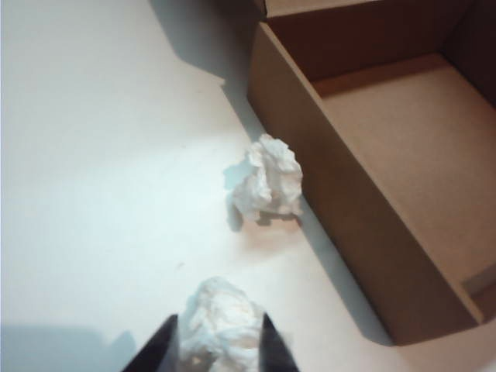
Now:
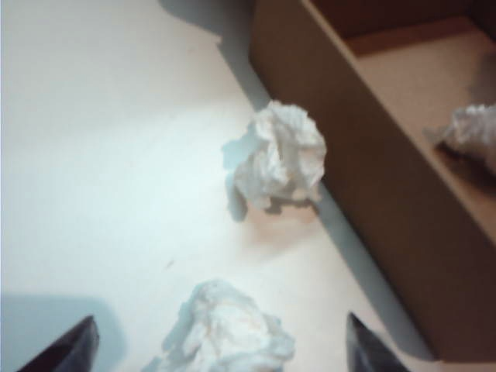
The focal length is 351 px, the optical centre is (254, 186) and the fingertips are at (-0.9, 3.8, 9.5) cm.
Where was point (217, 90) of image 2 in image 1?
[220, 124]
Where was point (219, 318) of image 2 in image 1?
[217, 303]
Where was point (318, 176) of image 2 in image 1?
[297, 195]
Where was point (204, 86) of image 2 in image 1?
[210, 121]
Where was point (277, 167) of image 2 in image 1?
[263, 187]
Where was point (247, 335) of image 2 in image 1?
[237, 316]
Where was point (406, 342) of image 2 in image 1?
[370, 331]
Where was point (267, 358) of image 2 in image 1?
[250, 330]
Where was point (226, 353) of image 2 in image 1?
[221, 328]
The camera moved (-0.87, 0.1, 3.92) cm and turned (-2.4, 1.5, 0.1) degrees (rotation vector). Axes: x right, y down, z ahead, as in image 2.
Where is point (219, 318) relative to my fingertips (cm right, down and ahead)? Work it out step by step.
Match in image 1: (217, 303)
Lens distortion: small
Without the rotation = (217, 303) rotated by (2.4, -1.5, -0.1) degrees = (208, 287)
Parallax in y = 287 - 318 = -31 px
Pixels from centre = 287 - 186 = 101 px
Depth = (focal length × move down - pixels from centre × move ahead) / parallax = (351 × 0.1 - 101 × 3.92) / (-31) = (35.1 - 395.92) / (-31) = -360.82 / (-31) = 11.6 cm
Right of the camera = (x - centre x) × depth / focal length = (219 - 254) × 11.6 / 351 = -1.2 cm
Down from the camera = (y - centre y) × depth / focal length = (318 - 186) × 11.6 / 351 = 4.4 cm
From the fingertips = (right, down, depth) - fingertips = (-1.2, 4.4, 11.6) - (-0.9, 3.8, 9.5) = (-0.3, 0.6, 2.1) cm
Would closing now pinch that exact spot? no
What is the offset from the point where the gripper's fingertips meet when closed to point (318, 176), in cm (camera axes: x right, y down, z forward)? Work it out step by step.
Match in image 1: (297, 195)
Lens distortion: small
Without the rotation = (297, 195) rotated by (2.4, -1.5, -0.1) degrees = (288, 180)
Parallax in x = 288 - 318 = -30 px
Pixels from centre = 288 - 254 = 34 px
Depth = (focal length × move right - pixels from centre × move ahead) / parallax = (351 × (-0.87) - 34 × 3.92) / (-30) = (-305.37 - 133.28) / (-30) = -438.65 / (-30) = 14.6 cm
Right of the camera = (x - centre x) × depth / focal length = (318 - 254) × 14.6 / 351 = 2.7 cm
Down from the camera = (y - centre y) × depth / focal length = (176 - 186) × 14.6 / 351 = -0.4 cm
From the fingertips = (right, down, depth) - fingertips = (2.7, -0.4, 14.6) - (-0.9, 3.8, 9.5) = (3.6, -4.2, 5.1) cm
Would closing now pinch that exact spot? no
